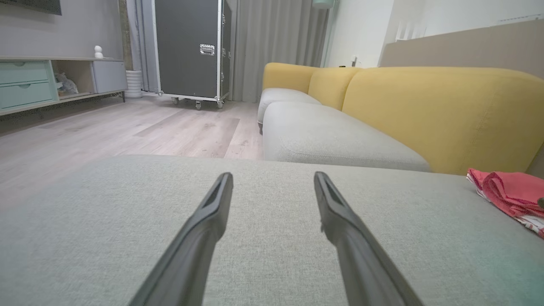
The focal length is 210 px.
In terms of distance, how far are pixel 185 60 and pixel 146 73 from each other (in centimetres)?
132.3

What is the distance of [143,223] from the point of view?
0.806 feet

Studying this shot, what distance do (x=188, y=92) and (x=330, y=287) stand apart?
264.3cm

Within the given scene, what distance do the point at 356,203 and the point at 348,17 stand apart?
112.32 inches

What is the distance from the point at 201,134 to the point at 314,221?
161.6 cm

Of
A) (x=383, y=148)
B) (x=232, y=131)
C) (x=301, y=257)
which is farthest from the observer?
(x=232, y=131)

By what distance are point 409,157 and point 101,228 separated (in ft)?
2.738

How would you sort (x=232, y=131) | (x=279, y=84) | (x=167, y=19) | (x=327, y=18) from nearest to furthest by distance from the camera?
1. (x=232, y=131)
2. (x=167, y=19)
3. (x=279, y=84)
4. (x=327, y=18)

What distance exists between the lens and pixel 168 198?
29.4 cm

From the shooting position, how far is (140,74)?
8.921 feet

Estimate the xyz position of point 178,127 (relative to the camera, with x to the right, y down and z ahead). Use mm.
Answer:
(-815, -300, 1808)

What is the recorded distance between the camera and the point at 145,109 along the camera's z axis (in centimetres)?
230.8

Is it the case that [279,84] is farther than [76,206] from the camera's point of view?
Yes

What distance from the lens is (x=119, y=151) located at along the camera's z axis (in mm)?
1264

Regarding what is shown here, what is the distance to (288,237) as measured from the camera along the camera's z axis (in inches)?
9.69

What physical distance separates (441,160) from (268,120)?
0.859m

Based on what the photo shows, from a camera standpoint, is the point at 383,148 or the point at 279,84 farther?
the point at 279,84

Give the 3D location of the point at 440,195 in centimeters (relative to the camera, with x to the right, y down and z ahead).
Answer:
(31.6, 6.3, 37.9)

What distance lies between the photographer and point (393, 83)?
3.432 feet

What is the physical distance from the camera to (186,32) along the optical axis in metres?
2.193

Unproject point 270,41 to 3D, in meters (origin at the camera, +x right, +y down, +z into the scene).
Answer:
(-0.012, -1.892, 3.245)

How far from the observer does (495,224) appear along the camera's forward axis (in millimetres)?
311

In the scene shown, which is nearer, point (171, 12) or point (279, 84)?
point (171, 12)
